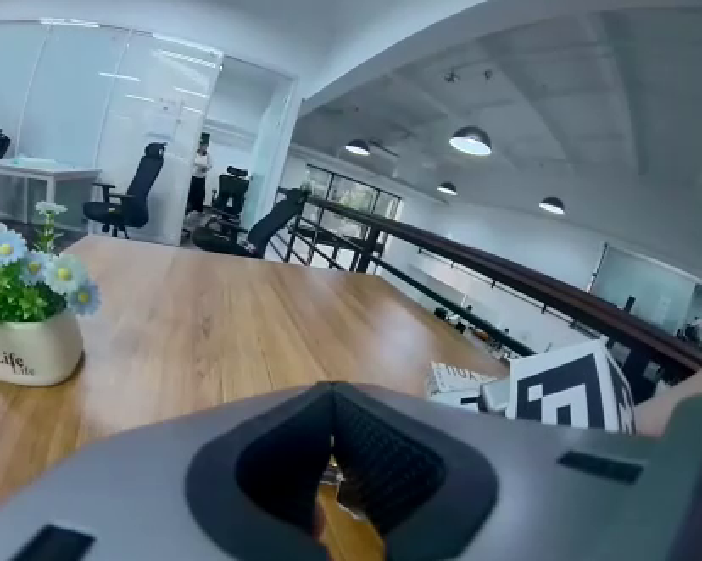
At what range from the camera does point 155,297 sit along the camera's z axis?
383mm

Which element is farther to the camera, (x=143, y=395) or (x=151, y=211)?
(x=151, y=211)

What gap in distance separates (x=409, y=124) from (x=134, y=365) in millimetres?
5417

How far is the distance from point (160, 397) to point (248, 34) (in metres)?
3.417

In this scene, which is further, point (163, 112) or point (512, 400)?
point (163, 112)

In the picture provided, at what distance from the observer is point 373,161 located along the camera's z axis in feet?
16.886

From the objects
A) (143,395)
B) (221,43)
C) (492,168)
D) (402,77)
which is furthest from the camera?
(492,168)

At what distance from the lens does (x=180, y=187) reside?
236.6 cm

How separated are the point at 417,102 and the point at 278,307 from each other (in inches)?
175.76

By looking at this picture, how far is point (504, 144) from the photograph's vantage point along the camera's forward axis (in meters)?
3.980

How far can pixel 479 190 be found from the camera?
517.6 cm

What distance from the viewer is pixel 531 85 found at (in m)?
2.322

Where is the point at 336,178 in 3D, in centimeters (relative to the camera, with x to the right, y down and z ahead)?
(-28.8, -218.8, 520.7)

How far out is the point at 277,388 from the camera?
1.026 feet

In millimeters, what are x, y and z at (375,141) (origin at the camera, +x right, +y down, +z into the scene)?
(570, -2942, 4963)

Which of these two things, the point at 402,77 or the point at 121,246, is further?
the point at 402,77

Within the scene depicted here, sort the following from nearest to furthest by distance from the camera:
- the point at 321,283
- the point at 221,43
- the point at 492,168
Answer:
the point at 321,283 < the point at 221,43 < the point at 492,168

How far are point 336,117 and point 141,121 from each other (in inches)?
146.10

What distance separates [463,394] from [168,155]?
3.187m

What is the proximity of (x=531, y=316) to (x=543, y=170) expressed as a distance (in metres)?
2.931

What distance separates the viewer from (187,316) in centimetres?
37.8

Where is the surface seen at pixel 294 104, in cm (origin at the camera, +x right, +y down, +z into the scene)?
(-62.9, -204.2, 249.9)

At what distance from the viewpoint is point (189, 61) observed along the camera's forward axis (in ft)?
6.049
